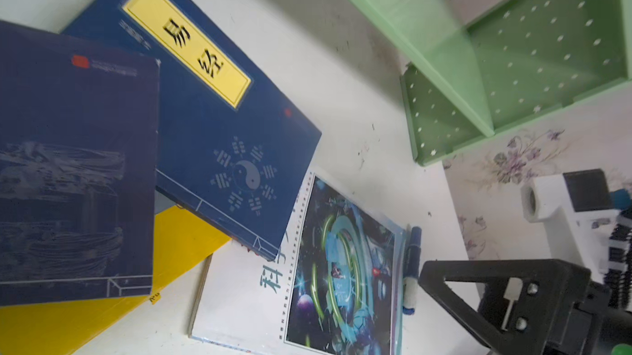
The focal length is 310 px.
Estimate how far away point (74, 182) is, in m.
0.158
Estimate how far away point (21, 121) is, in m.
0.150
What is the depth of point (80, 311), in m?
0.163
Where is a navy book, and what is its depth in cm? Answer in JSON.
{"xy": [15, 117], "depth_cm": 15.0}
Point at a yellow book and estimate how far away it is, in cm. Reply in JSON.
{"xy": [36, 334], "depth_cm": 14.9}
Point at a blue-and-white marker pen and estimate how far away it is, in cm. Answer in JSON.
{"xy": [412, 250], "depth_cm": 43.6}
